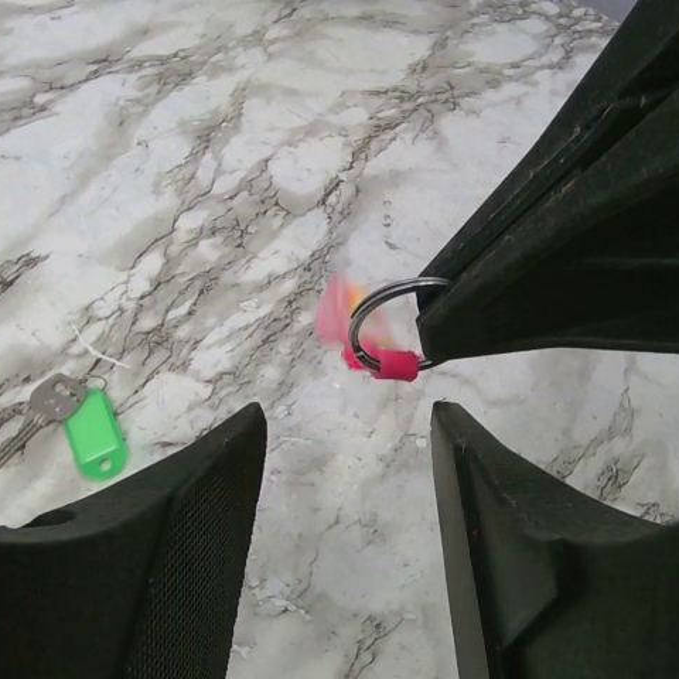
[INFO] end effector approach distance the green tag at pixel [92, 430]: 2.2in.
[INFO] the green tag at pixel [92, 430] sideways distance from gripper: Left 5.0in.
